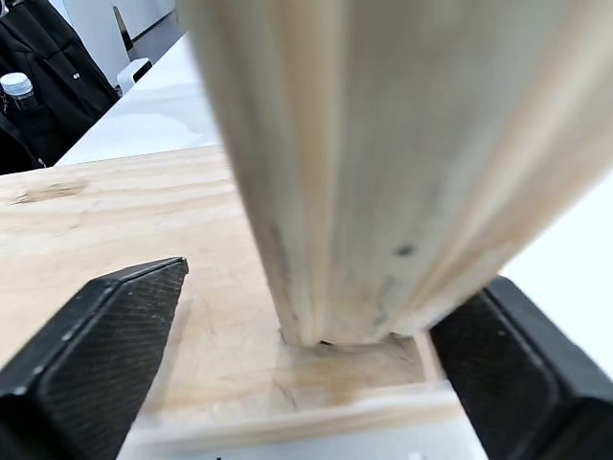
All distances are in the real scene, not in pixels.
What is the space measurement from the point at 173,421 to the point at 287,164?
8.2 centimetres

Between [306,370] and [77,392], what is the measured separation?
0.054 m

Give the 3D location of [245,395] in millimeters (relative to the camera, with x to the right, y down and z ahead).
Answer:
(-17, 43, 85)

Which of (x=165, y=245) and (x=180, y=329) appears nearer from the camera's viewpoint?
(x=180, y=329)

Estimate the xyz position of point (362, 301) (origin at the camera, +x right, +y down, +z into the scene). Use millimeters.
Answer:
(13, 11, 63)

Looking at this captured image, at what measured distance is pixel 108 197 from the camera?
6.35 inches

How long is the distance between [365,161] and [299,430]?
72mm

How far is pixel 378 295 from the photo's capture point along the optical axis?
6.1cm

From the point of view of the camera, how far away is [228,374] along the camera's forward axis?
3.54 inches

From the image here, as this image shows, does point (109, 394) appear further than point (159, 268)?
No

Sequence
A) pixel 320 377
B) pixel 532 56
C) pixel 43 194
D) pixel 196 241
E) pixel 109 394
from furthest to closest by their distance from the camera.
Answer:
pixel 43 194
pixel 196 241
pixel 320 377
pixel 109 394
pixel 532 56

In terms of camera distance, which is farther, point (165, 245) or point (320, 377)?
point (165, 245)

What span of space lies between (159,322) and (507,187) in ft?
0.283

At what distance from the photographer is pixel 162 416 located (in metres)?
0.085

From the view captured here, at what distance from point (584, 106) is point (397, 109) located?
24 mm

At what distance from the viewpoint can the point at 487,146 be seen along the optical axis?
0.040 m

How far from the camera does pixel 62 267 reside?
12.7cm

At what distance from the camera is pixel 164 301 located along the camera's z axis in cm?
8.7

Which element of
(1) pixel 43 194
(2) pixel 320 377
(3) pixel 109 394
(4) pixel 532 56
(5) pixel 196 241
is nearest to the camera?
(4) pixel 532 56

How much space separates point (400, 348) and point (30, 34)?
71.7 centimetres

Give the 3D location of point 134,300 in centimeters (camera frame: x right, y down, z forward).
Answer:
(-4.2, 1.3, 7.4)

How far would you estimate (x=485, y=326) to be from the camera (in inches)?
2.42

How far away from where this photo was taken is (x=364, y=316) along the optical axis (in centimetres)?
6.8
